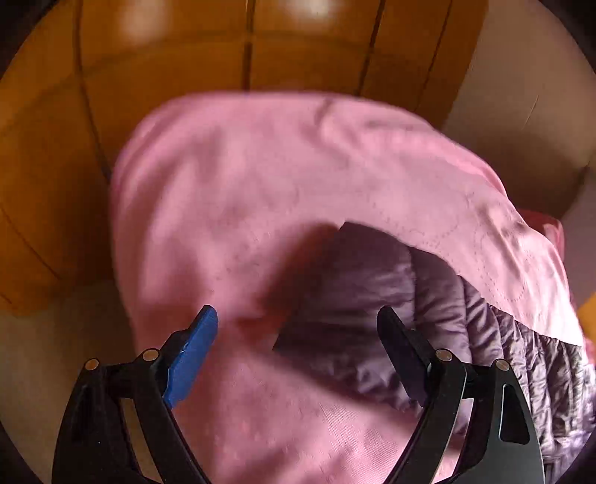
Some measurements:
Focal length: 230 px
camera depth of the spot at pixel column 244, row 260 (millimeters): 144
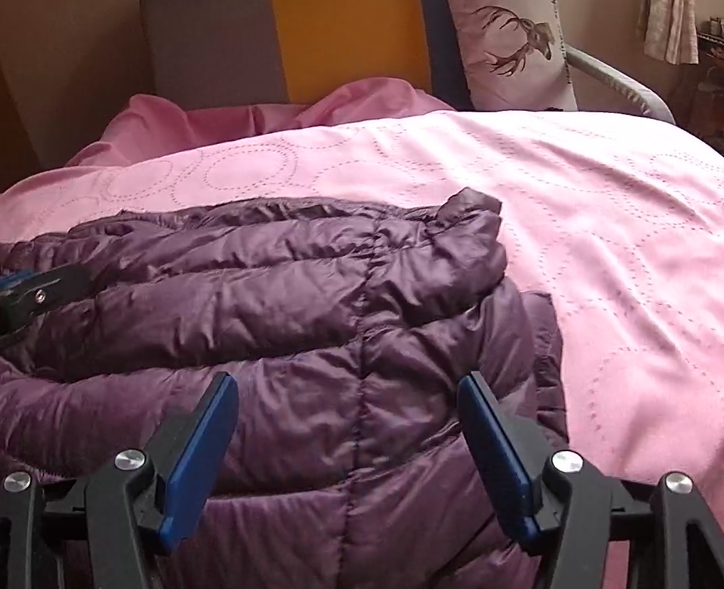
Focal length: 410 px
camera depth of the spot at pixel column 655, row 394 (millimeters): 193
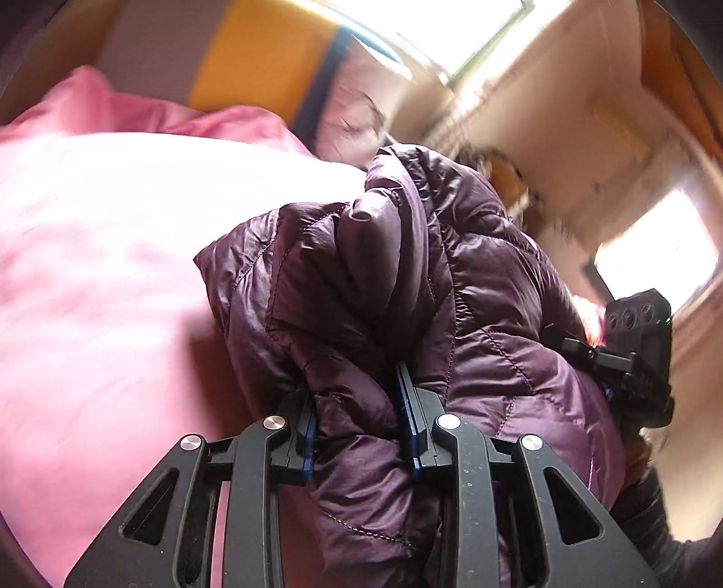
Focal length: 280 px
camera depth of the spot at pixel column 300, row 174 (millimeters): 341
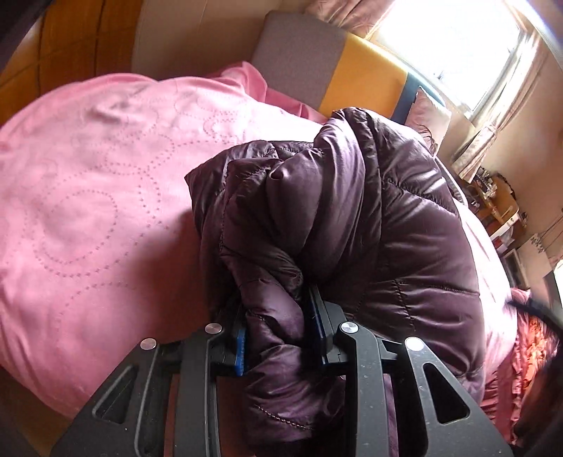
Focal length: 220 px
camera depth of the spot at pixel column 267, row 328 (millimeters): 83
